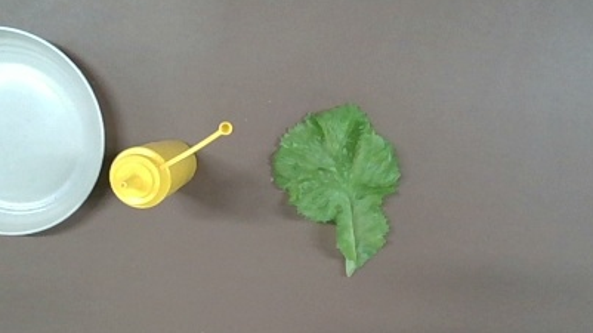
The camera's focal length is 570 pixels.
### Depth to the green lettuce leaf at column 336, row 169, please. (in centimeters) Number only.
56.9

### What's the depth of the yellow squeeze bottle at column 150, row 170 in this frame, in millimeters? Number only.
429

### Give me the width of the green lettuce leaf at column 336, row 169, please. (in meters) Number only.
0.111

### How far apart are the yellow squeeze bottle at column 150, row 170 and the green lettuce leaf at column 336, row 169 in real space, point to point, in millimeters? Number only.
207

